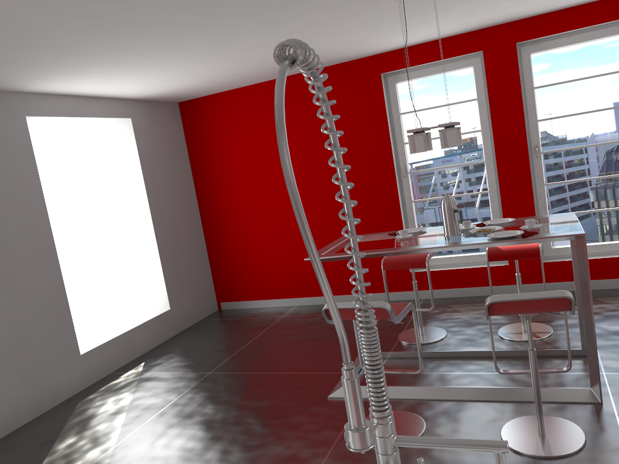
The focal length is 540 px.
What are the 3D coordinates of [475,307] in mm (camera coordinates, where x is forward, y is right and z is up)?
(5174, 1602, -726)

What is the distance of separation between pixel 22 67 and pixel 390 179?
3.49 metres

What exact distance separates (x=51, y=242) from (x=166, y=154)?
193 cm

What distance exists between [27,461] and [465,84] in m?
4.87

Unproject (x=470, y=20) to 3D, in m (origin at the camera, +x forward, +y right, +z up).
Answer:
(4.61, 1.39, 1.82)

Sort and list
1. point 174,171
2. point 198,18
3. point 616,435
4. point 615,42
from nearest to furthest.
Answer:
point 616,435, point 198,18, point 615,42, point 174,171

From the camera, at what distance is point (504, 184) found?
524 centimetres

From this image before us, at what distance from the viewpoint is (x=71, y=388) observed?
15.1 ft

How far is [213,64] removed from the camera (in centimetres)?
466

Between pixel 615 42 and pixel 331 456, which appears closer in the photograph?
pixel 331 456

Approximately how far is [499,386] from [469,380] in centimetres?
21

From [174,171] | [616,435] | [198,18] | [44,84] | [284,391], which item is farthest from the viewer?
[174,171]

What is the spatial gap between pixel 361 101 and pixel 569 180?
2190 mm

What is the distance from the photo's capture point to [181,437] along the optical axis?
352 cm

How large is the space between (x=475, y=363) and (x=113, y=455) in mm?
2553

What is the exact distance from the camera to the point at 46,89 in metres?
4.53

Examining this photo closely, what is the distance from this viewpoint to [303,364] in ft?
14.6

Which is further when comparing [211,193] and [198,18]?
[211,193]

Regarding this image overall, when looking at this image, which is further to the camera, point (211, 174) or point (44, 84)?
point (211, 174)

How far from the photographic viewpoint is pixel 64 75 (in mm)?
4131

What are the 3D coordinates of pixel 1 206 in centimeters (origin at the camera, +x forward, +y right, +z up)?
(419, -241, 20)

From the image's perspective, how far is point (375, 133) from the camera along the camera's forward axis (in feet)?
18.5

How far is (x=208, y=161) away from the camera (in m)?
6.44
